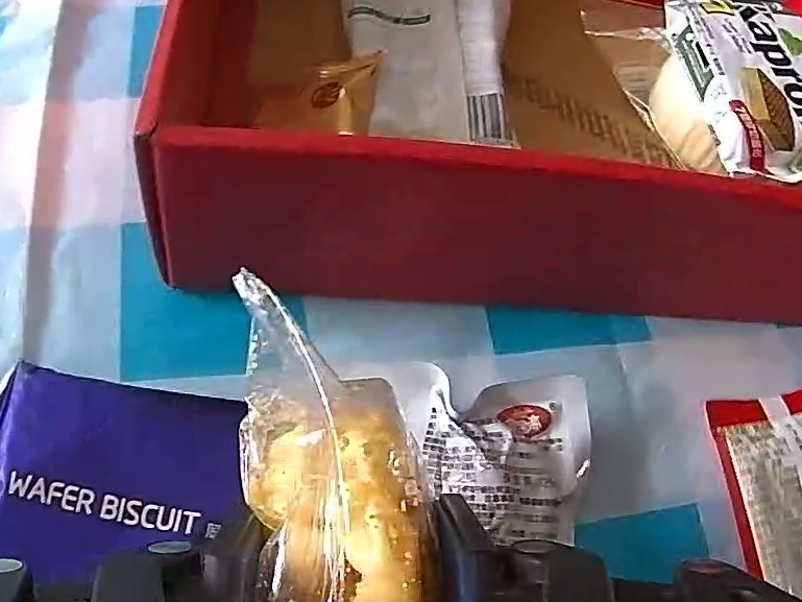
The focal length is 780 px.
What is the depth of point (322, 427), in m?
0.146
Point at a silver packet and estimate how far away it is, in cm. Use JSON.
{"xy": [505, 454], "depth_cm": 19.9}
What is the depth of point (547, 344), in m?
0.234
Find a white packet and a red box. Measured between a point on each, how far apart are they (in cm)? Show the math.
White packet: pixel (422, 47), depth ≈ 25.5 cm
Red box: pixel (567, 234), depth ≈ 20.3 cm
Difference across the image ≈ 7.9 cm
Depth difference = 25.5 - 20.3 = 5.2 cm
Total distance = √(difference across the image² + depth difference²) = √(7.9² + 5.2²) = 9.5 cm
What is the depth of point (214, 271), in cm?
21.5
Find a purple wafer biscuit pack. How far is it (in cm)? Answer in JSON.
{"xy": [100, 476], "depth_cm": 17.7}
